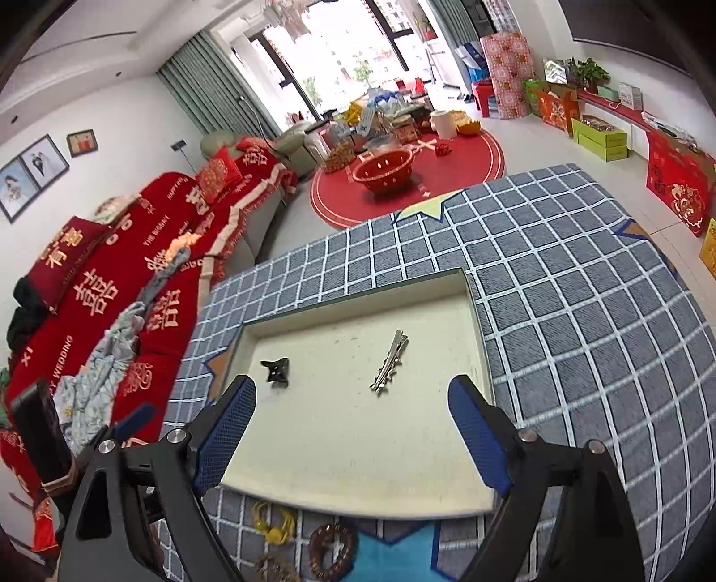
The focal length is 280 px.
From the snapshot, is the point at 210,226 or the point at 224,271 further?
the point at 210,226

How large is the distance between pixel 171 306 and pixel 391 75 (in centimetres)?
449.2

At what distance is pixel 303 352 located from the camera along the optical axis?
321 mm

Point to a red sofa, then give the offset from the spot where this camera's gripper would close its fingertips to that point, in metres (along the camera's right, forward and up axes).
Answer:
(134,278), offset (-1.263, 1.115, 0.198)

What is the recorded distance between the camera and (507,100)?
1505mm

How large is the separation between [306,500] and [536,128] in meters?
2.397

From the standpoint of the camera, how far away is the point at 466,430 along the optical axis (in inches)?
3.46

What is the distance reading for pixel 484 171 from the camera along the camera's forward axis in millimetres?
585

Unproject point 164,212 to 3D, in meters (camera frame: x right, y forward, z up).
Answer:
(-1.348, 1.576, 0.672)

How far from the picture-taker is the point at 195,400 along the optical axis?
372 millimetres

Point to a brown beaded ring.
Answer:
[334,551]

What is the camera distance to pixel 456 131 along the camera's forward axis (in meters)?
0.774

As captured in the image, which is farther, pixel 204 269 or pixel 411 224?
pixel 204 269

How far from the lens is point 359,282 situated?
356mm

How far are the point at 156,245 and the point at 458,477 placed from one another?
192.7 centimetres

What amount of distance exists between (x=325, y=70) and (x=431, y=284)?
15.404ft

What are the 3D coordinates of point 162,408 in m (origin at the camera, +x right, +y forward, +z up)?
(-0.635, 0.723, -0.347)

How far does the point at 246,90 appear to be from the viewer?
7.434 feet

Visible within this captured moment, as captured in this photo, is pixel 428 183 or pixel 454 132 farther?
pixel 454 132
